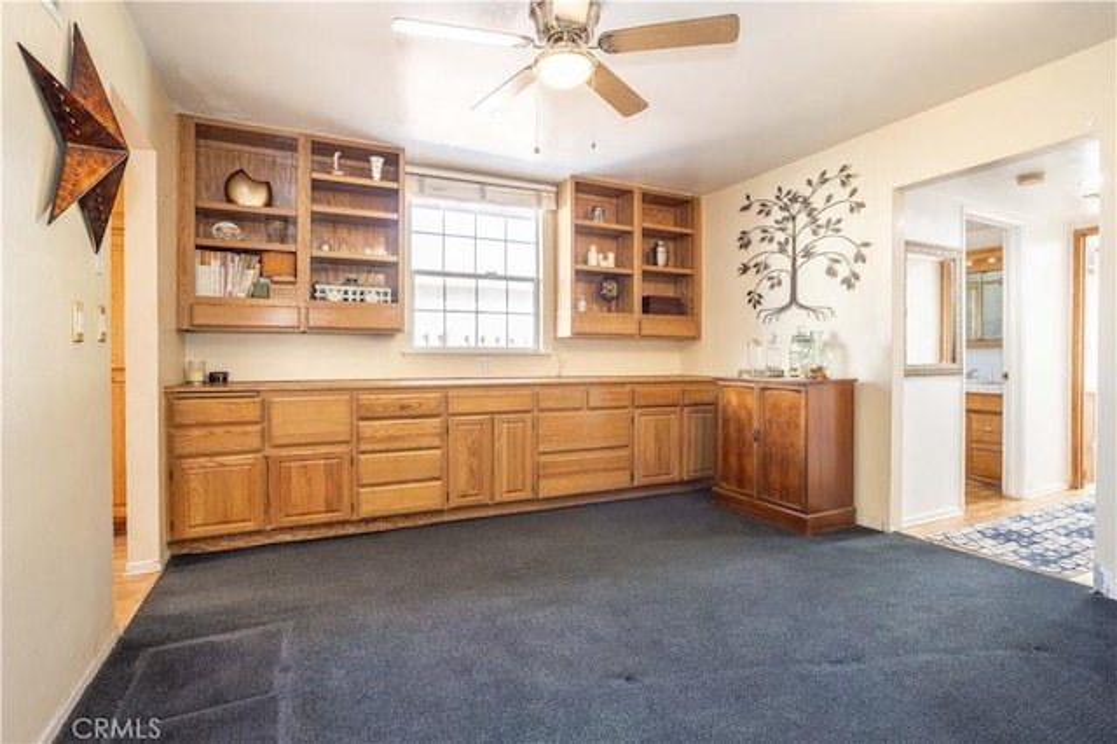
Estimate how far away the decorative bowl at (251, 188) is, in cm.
352.5
